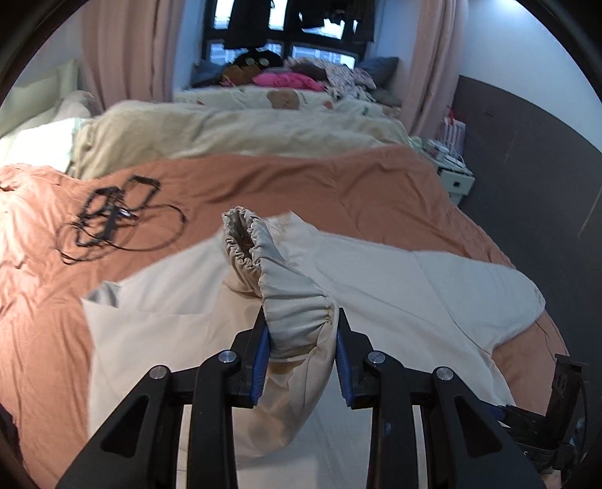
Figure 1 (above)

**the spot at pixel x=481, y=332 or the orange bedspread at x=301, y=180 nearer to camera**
That would be the spot at pixel x=481, y=332.

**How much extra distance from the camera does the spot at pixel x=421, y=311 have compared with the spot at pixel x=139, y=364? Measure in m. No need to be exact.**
Something like 0.13 meters.

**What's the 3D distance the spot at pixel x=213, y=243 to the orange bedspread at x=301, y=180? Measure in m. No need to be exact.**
About 0.30 meters apart.

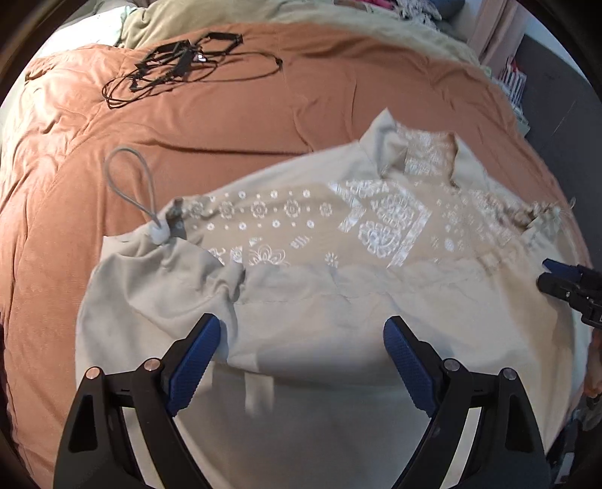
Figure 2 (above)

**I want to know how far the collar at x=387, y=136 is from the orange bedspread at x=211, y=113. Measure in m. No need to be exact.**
About 0.23 meters apart.

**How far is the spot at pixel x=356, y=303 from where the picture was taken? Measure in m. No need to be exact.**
Maybe 0.13 meters.

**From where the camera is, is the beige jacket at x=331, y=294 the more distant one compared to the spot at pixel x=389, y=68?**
no

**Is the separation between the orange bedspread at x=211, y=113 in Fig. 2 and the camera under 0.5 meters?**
yes

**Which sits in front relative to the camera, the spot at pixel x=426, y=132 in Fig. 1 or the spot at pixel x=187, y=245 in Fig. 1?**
The spot at pixel x=187, y=245 in Fig. 1 sits closer.

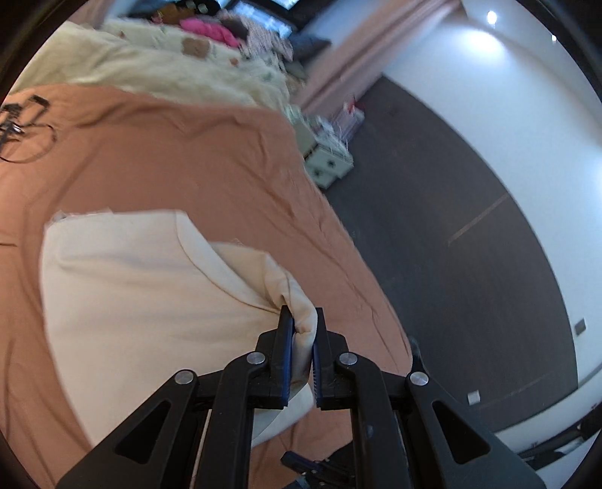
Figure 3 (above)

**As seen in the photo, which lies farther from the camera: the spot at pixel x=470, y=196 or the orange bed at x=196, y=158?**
It would be the spot at pixel x=470, y=196.

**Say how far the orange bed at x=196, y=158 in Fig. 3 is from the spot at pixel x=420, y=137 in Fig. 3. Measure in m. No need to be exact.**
The distance is about 1.48 meters.

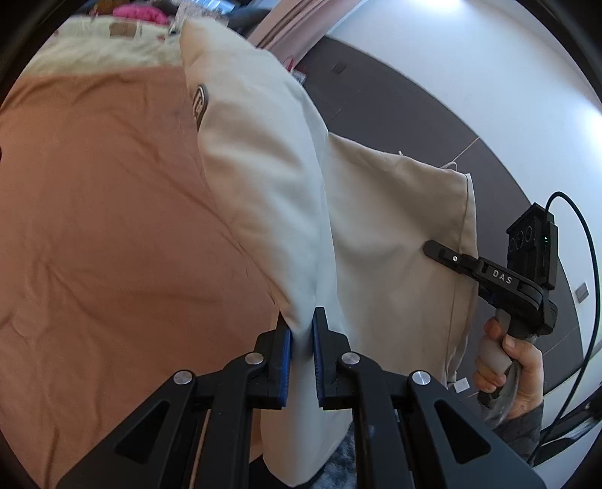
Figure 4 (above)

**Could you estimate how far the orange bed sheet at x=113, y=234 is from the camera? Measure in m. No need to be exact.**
I'd say 0.26 meters.

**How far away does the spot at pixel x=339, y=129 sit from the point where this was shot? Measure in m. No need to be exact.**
It's roughly 1.28 meters from the lens.

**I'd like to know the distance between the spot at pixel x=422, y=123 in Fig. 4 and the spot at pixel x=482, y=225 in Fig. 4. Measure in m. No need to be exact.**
Best guess: 0.62 meters.

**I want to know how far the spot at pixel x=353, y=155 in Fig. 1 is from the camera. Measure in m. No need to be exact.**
Its depth is about 0.69 meters.

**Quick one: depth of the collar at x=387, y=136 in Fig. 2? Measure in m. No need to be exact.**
That's 0.21 meters.

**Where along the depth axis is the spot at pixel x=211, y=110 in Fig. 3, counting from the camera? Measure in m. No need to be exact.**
That's 0.60 meters.

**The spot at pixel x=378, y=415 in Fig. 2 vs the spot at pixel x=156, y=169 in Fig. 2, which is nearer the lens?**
That's the spot at pixel x=378, y=415 in Fig. 2.

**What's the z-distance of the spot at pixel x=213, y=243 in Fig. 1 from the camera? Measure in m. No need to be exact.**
It's 0.42 meters away.

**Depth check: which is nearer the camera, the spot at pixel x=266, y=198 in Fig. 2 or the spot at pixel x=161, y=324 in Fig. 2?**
Should be the spot at pixel x=161, y=324 in Fig. 2.

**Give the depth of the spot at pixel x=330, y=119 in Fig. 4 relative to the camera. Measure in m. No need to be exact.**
Maybe 1.30 meters.

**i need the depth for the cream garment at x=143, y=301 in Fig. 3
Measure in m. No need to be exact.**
Roughly 0.23 meters.

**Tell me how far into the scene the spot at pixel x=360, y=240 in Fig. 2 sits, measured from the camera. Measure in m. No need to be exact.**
0.17 meters or so.

